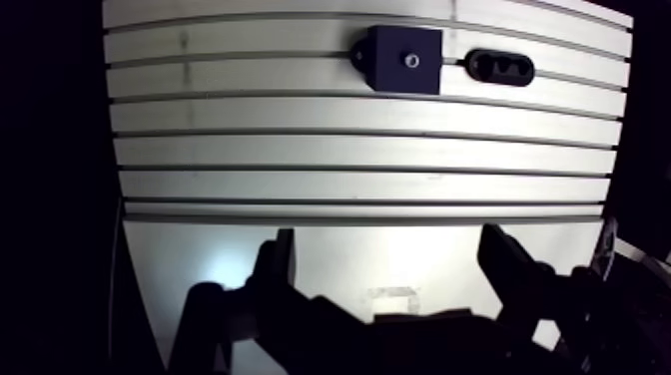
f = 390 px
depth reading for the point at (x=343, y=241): 21 inches
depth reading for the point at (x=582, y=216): 21 inches
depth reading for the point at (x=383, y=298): 23 inches
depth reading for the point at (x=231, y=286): 22 inches
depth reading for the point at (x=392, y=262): 22 inches
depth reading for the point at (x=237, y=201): 21 inches
